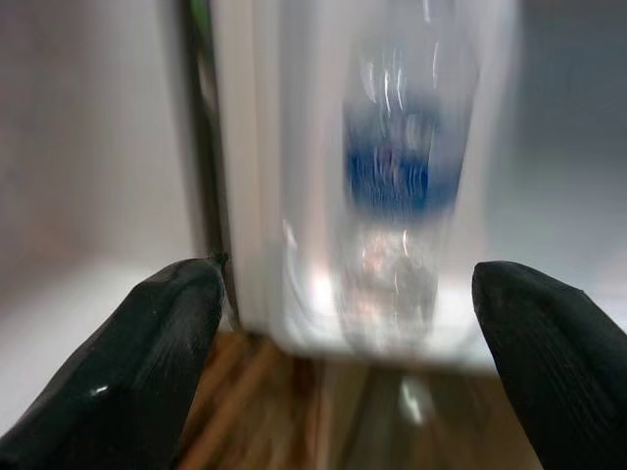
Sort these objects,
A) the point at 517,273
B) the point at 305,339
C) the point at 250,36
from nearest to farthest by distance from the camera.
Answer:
1. the point at 517,273
2. the point at 250,36
3. the point at 305,339

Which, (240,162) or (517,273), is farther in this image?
(240,162)

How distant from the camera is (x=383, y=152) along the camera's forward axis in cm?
20.6

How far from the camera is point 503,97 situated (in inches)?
8.56

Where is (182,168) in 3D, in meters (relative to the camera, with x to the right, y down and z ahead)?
(-0.084, -0.041, 0.250)

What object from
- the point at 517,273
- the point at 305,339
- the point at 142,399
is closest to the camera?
the point at 142,399

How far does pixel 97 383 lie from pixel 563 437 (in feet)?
0.24

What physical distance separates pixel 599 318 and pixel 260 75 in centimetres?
17.5

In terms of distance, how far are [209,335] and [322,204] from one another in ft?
0.50

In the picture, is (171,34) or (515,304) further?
(171,34)

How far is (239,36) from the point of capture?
186mm

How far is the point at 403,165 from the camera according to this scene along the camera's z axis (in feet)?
0.68

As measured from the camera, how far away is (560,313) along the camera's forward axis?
2.74 inches

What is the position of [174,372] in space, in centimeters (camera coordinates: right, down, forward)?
(-2.5, 2.4, 6.9)

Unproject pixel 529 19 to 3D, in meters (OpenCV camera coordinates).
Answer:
(0.108, -0.109, 0.201)

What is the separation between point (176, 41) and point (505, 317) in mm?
209

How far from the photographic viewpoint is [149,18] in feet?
0.70

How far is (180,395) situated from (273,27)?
170 mm

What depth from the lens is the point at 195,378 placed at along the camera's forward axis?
8.0 cm

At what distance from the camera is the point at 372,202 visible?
222 millimetres

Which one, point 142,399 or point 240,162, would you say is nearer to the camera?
point 142,399

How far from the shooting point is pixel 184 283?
7.8cm
